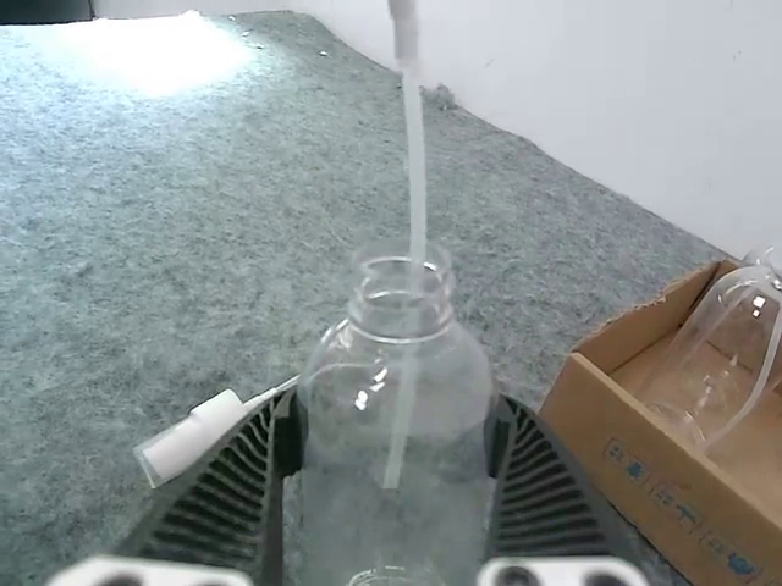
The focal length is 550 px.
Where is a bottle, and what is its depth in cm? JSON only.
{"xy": [413, 531], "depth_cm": 12.9}
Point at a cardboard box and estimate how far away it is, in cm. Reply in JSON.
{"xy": [710, 513], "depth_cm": 20.3}
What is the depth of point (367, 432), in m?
0.114
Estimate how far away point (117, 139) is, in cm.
39.7
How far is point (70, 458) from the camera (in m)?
0.212
